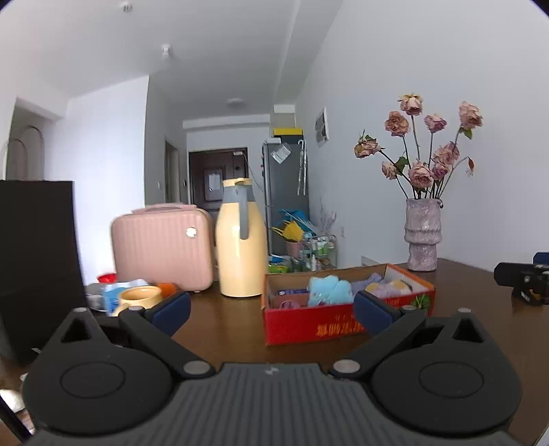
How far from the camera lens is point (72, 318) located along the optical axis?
0.226ft

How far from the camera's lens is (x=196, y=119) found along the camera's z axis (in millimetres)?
4411

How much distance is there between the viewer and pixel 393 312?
98mm

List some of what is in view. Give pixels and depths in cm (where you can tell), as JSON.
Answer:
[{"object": "light blue plush", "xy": [329, 291], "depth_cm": 48.1}, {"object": "red cardboard box", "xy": [347, 323], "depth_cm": 41.5}, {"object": "yellow thermos jug", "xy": [242, 240], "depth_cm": 64.4}, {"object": "dark screen", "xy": [37, 260]}, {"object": "pink case", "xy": [161, 247], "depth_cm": 66.2}, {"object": "yellow mug", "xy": [138, 296]}]

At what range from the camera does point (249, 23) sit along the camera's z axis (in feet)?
5.924

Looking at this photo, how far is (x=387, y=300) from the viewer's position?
0.410 metres

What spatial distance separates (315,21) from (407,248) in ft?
6.669

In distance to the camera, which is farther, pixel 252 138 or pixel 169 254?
pixel 252 138

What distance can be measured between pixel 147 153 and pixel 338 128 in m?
2.165

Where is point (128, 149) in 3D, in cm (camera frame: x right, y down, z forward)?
(-169.2, -93.2, 256.4)

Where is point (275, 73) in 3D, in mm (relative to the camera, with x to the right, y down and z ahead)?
(25, -2005, 2873)

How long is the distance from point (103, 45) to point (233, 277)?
2701 millimetres

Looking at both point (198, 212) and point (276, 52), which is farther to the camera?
point (276, 52)

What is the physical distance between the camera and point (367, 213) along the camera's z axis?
1.667 m

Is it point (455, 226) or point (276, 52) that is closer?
point (455, 226)

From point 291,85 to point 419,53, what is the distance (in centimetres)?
259.4

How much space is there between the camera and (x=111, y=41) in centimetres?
161.3

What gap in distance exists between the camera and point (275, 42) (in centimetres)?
215.5
